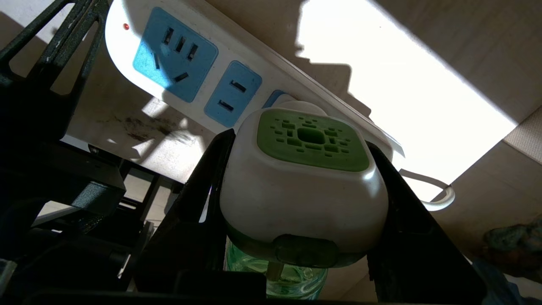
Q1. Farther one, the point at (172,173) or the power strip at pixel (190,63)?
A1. The point at (172,173) is the more distant one.

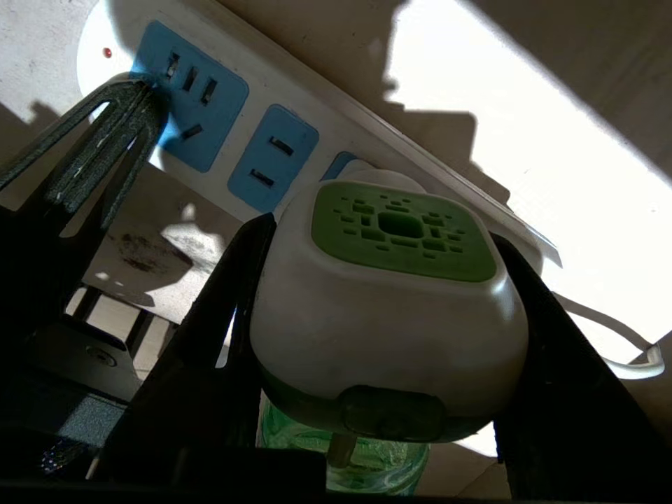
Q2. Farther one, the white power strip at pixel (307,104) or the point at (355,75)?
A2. The point at (355,75) is the more distant one.

